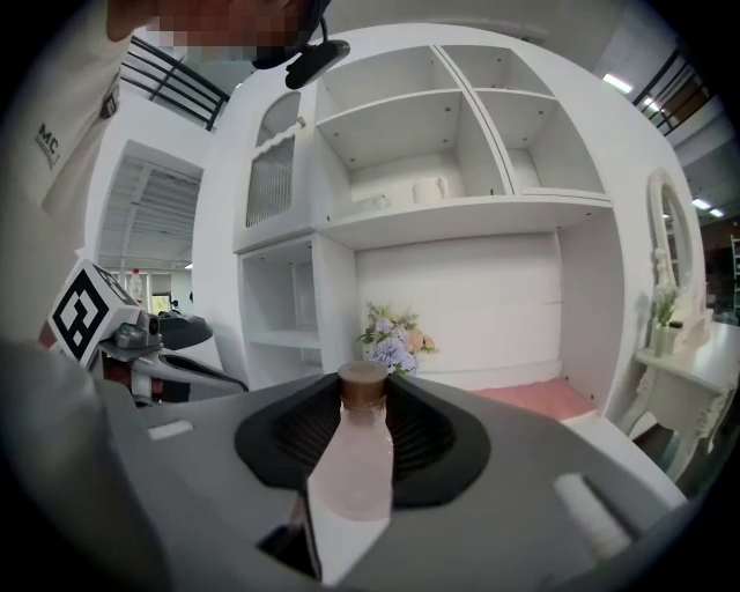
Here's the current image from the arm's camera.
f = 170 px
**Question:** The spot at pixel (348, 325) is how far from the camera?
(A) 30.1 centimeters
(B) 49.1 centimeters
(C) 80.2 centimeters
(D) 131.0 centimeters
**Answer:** (B) 49.1 centimeters

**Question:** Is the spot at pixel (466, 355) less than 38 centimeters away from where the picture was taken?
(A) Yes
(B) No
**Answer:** (B) No

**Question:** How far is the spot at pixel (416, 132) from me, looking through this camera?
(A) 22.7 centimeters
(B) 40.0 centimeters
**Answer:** (B) 40.0 centimeters

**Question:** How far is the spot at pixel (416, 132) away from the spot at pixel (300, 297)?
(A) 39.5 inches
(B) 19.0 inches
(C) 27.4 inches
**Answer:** (C) 27.4 inches

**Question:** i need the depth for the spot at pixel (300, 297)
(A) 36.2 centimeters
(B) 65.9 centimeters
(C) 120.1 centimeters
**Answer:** (B) 65.9 centimeters

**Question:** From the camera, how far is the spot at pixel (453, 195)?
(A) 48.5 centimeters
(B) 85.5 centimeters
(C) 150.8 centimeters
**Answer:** (A) 48.5 centimeters

